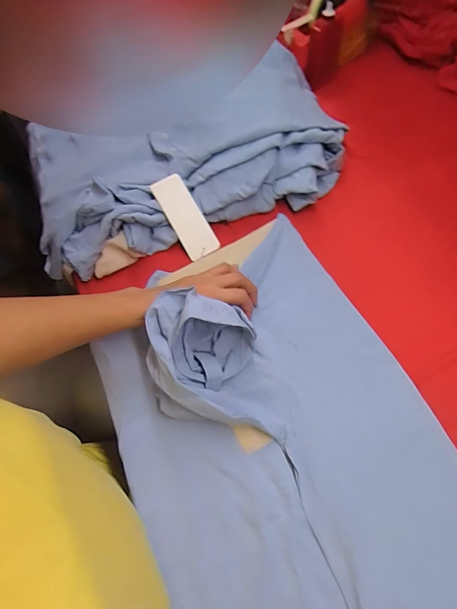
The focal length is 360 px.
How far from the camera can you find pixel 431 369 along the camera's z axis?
0.425 metres

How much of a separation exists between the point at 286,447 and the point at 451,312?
0.264m

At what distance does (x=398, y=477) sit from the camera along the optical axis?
0.364 meters

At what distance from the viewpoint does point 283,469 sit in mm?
383

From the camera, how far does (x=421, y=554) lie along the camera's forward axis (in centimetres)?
33.3

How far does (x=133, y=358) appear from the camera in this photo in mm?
464

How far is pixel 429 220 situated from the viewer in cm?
51.0

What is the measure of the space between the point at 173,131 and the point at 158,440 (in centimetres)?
42.6

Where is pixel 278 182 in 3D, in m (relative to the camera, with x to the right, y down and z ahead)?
(0.071, -0.174, 0.518)

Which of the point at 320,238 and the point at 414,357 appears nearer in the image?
the point at 414,357

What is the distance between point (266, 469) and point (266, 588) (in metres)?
0.103

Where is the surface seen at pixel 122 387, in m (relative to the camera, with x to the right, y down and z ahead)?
(-0.129, 0.102, 0.441)

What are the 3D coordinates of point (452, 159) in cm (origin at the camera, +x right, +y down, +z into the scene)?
(34.6, -22.5, 56.0)

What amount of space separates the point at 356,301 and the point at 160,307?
261 mm

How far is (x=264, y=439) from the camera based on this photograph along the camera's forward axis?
0.397 meters

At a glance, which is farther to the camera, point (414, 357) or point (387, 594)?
point (414, 357)

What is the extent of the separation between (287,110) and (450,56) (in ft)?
1.067

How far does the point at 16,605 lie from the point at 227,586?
0.229m

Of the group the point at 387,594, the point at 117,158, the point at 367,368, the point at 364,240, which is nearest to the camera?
the point at 387,594

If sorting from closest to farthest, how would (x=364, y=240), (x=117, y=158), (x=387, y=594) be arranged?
(x=387, y=594) → (x=364, y=240) → (x=117, y=158)

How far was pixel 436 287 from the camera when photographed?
46.7 cm

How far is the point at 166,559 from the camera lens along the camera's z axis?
36.1cm

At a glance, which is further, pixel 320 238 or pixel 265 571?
pixel 320 238
